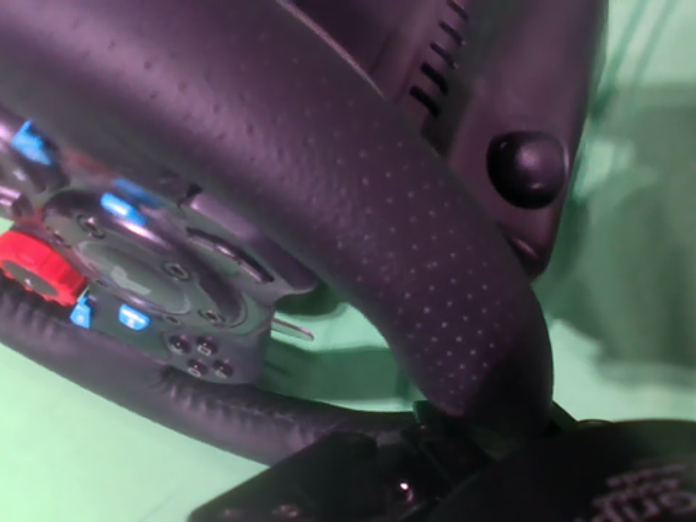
What's the depth of the spot at column 113, row 442 in this frame (millimeters)? Number only.
409

How distant is the spot at column 113, row 442 from the spot at column 585, row 282 (millimeters)? Number only.
300

the depth at the spot at column 232, row 373 (millimeters)? Number only.
278

How far is the spot at column 158, row 470 from the spot at column 57, row 492 (millimeters)? Number only.
68

Compute the depth of the spot at column 585, row 282 in camera coordinates. [millimeters] Number only.
376

